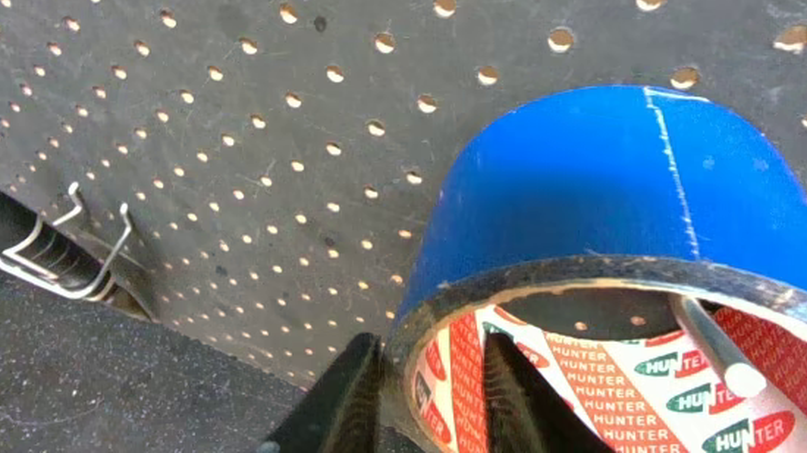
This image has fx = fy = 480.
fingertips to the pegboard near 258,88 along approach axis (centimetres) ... 7.4
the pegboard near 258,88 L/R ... left
